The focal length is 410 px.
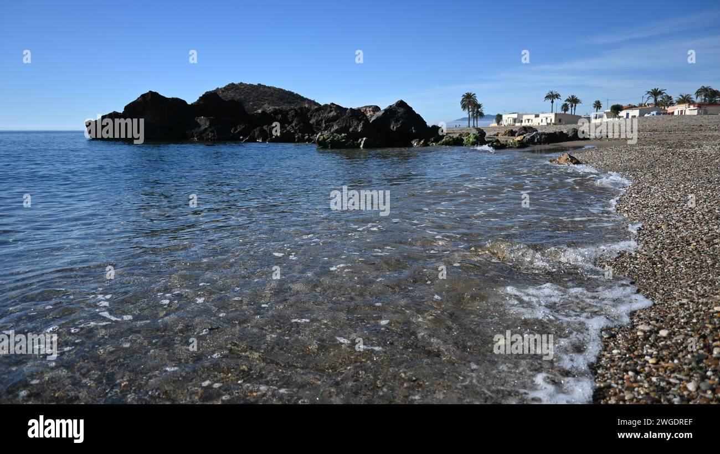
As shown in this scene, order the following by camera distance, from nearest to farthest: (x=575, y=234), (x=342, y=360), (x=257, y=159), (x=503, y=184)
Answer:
1. (x=342, y=360)
2. (x=575, y=234)
3. (x=503, y=184)
4. (x=257, y=159)

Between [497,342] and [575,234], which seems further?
[575,234]

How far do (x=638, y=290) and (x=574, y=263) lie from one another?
1.73 meters

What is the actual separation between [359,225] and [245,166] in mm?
26298

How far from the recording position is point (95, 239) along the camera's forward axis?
11719 millimetres

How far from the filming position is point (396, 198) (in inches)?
715

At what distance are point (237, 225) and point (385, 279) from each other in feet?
22.9

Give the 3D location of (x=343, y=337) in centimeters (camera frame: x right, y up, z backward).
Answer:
(-25, -167, -615)

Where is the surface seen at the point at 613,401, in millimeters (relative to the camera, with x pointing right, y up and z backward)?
(2725, -1873, -4371)

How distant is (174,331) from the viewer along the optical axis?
638cm

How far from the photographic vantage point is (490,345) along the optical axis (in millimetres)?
5812

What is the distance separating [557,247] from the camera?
32.2ft

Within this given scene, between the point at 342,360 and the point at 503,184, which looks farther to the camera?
the point at 503,184

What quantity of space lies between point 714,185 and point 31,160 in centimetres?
5513

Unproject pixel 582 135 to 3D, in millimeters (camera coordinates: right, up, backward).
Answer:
(28675, 11719, -52281)

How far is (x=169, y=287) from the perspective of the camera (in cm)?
807

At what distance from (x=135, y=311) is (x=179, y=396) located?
2856 mm

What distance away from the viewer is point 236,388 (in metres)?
4.99

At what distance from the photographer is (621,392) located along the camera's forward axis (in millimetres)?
4469

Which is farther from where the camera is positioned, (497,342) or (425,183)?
(425,183)

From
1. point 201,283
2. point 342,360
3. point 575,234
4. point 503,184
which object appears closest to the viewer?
point 342,360

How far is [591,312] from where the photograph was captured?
6.56m

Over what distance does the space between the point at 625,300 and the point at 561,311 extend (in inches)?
44.3
